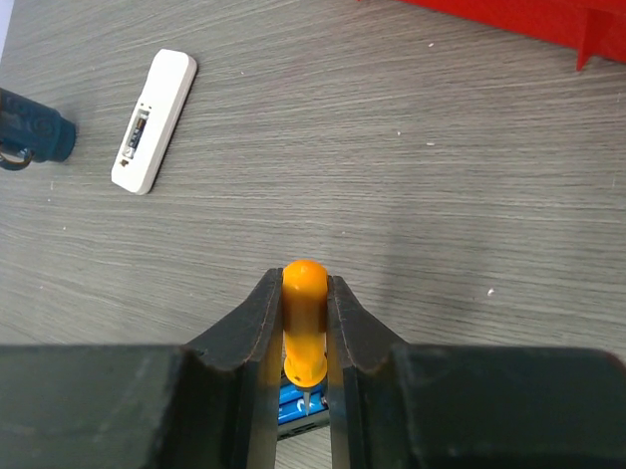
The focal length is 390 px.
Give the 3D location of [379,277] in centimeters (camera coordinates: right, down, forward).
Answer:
(4.0, 2.6, 23.4)

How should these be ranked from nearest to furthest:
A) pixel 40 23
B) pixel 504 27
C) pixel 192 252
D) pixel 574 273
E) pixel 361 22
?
pixel 574 273 → pixel 504 27 → pixel 361 22 → pixel 192 252 → pixel 40 23

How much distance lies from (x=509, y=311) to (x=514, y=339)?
1.4 cm

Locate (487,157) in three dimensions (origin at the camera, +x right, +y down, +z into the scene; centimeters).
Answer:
(9.6, -4.2, 21.2)

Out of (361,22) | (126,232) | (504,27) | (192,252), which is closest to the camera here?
(504,27)

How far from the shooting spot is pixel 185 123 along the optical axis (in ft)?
1.133

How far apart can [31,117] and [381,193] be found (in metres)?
0.378

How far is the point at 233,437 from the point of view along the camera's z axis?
0.057 meters

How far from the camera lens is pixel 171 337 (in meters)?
0.315

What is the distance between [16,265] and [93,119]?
205 mm

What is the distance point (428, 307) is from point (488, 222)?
5.6 centimetres

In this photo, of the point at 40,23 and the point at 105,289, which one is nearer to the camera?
the point at 105,289

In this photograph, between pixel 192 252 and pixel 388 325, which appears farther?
pixel 192 252

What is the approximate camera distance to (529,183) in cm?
20.0

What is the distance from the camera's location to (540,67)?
205 mm

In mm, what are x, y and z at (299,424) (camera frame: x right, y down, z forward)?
(-8, 116, 236)

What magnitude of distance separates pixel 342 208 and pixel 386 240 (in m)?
0.037

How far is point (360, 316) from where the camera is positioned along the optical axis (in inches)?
3.97

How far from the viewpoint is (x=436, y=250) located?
8.62 inches

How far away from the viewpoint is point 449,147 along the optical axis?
224 millimetres

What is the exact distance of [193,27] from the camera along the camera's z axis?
0.362 metres

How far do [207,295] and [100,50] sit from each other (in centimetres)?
33.7

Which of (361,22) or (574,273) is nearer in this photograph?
(574,273)
